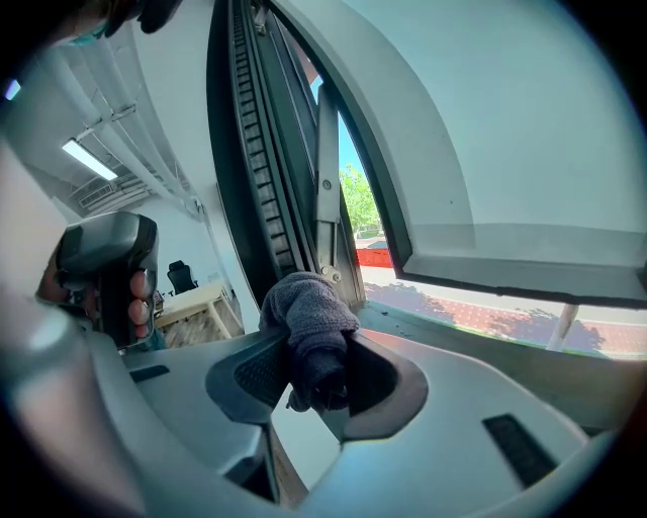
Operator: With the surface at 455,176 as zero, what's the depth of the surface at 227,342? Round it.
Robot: -7 cm.
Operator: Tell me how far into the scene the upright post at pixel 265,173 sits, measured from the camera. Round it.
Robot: 14 cm.
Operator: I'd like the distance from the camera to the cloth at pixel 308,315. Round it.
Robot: 9 cm.
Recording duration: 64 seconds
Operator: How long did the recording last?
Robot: 64 seconds
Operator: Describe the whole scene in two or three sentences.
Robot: A gripper holds a dark, bunched-up cloth between its jaws beside an open window. On the left is a bright room with a ceiling light, a table and a black chair, and a hand holding a dark device. Outside the window are a green tree, something red and a paved area in sunlight.
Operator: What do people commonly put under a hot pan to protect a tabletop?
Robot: A trivet
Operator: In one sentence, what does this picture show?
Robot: A wide-angle view of a gripper pinching a dark cloth next to an open window, with a room on one side and a sunny outdoor area on the other.
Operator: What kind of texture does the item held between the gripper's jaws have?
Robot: Soft and fuzzy
